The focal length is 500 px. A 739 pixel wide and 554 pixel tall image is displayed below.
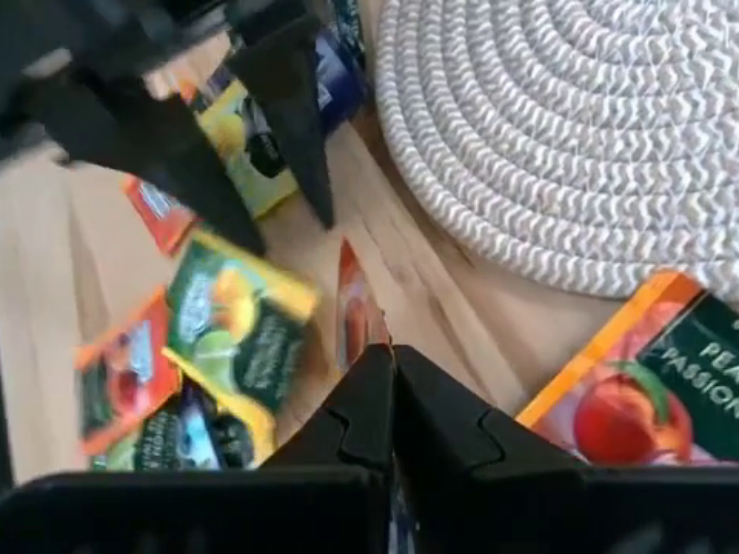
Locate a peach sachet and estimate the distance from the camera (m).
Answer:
(664,402), 0.129 m

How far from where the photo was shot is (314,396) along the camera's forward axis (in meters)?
0.191

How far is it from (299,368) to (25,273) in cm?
27.5

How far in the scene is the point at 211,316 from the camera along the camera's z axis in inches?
8.58

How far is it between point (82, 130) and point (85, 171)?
19.8 centimetres

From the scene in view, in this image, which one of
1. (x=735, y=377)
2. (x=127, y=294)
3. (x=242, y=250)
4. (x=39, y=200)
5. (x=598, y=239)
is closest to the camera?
(x=735, y=377)

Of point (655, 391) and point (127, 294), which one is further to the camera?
point (127, 294)

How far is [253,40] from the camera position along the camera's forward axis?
0.146 meters

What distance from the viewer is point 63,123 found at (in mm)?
158

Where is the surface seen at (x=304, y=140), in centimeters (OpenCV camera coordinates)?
(-2.3, -4.7, 17.2)

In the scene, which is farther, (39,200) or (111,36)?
(39,200)

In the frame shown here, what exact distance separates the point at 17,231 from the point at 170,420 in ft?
0.826

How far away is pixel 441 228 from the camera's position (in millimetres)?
177

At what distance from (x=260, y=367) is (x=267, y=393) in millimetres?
11

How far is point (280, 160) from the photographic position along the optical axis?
8.46 inches

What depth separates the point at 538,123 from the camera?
0.159 metres

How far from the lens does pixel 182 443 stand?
0.218 m

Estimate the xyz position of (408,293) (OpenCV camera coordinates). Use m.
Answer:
(0.014, 0.006, 0.178)
